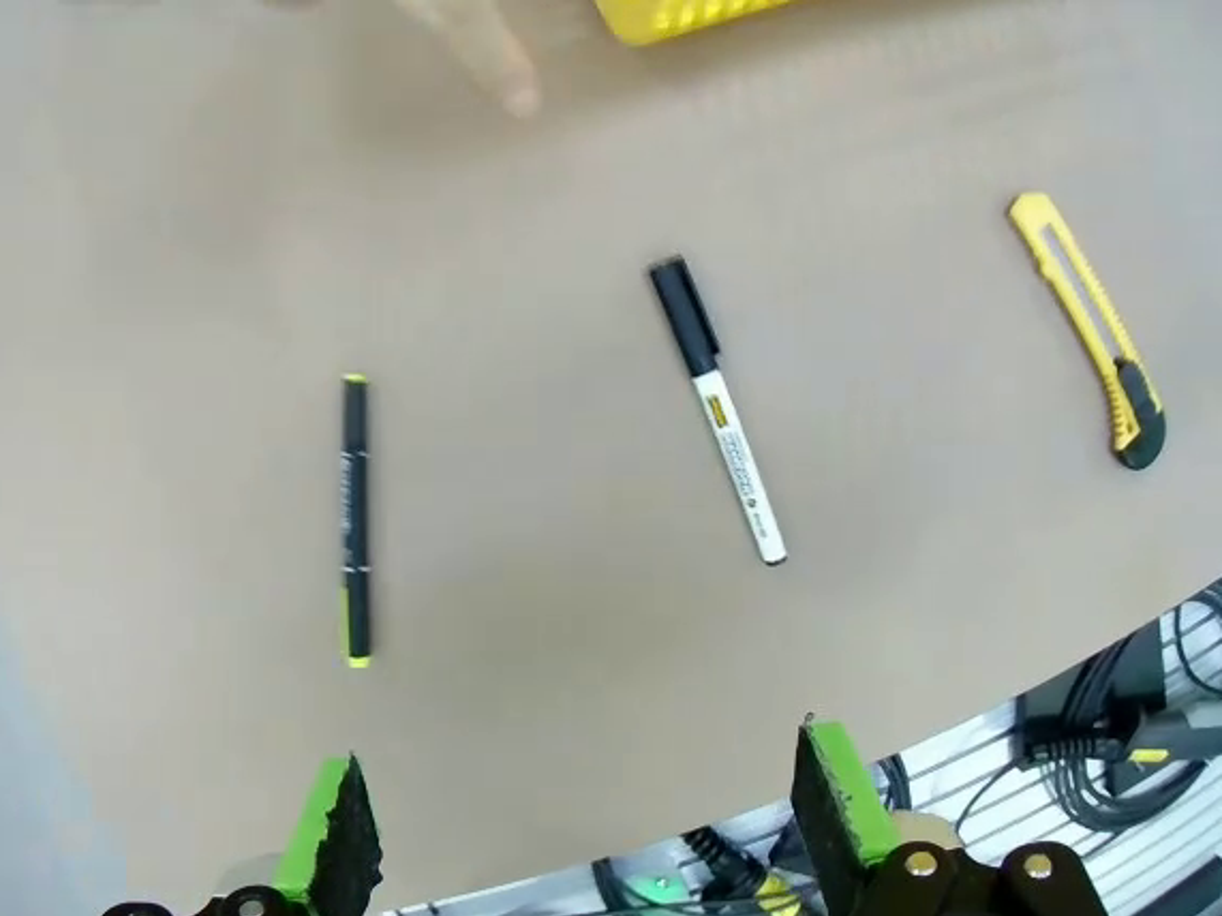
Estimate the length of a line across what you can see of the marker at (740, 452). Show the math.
Real size ≈ 13.7 cm
Edge pixels: (664, 261), (783, 559)
Size in pixels = sqrt((783 - 664)^2 + (559 - 261)^2) = 321 px
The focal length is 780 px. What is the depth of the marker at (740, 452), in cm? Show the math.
Distance from the camera = focal length * real size / size in pixels = 780 * 13.7 / 321 = 33.3 cm
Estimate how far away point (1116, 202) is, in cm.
27.9
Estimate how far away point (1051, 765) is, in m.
0.487
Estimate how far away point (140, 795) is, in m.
0.389
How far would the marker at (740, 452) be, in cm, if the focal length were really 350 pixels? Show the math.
Distance from the camera = focal length * real size / size in pixels = 350 * 13.7 / 321 = 14.9 cm
